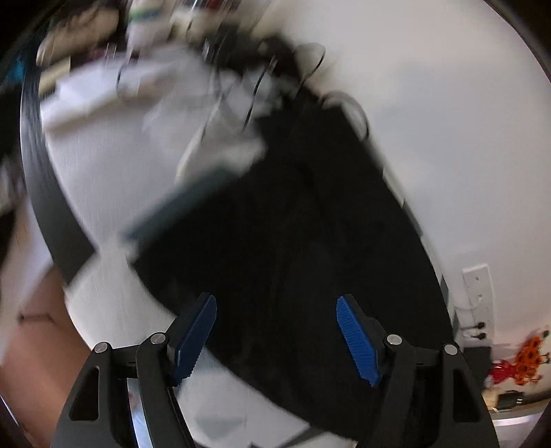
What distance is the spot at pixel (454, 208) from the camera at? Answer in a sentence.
It's roughly 34.9 centimeters from the lens.
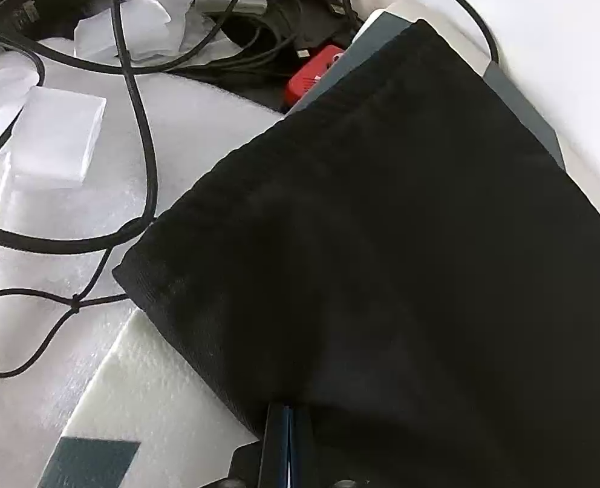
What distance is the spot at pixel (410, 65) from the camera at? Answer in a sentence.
It's roughly 19.4 centimeters from the lens.
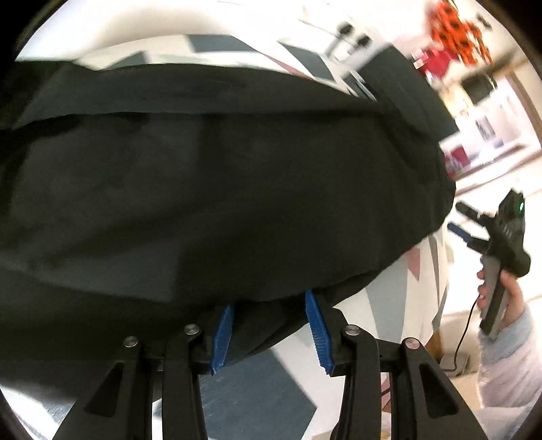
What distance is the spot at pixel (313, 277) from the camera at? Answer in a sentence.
It's roughly 12.6 centimeters from the lens.
